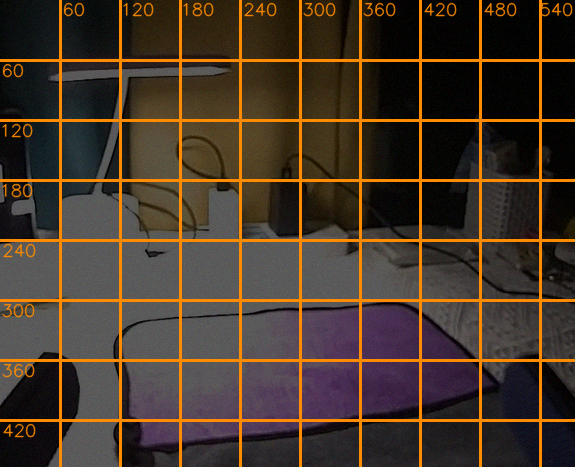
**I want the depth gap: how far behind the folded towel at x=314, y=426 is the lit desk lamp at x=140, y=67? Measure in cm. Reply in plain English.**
Behind the folded towel at x=314, y=426, at a greater camera distance, sits the lit desk lamp at x=140, y=67, by 5.8 cm.

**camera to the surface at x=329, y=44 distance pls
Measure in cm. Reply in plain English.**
In this image, the depth of the surface at x=329, y=44 is roughly 60.3 cm.

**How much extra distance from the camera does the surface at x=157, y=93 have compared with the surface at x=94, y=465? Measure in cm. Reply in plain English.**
Compared with the surface at x=94, y=465, the surface at x=157, y=93 is farther from the lens by 30.9 cm.

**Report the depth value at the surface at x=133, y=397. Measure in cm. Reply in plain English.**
Looking through the camera, the surface at x=133, y=397 is about 35.3 cm away.

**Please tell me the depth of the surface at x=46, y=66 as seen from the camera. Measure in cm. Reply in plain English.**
Relative to the camera, the surface at x=46, y=66 sits at a depth of 53.6 cm.

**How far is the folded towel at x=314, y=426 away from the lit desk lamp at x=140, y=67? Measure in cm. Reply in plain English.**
As the crow flies, the folded towel at x=314, y=426 to the lit desk lamp at x=140, y=67 is 30.9 cm.

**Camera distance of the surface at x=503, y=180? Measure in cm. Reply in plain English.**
The z-distance from the camera to the surface at x=503, y=180 is 65.0 cm.

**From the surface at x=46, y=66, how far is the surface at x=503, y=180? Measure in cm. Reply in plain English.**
Going straight from the surface at x=46, y=66 to the surface at x=503, y=180 covers 60.4 cm.

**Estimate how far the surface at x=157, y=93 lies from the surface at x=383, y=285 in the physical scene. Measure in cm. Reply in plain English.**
The surface at x=383, y=285 and the surface at x=157, y=93 are 35.5 cm apart.

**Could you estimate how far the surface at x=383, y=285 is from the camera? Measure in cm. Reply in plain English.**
In camera coordinates, the surface at x=383, y=285 has a depth of 58.2 cm.

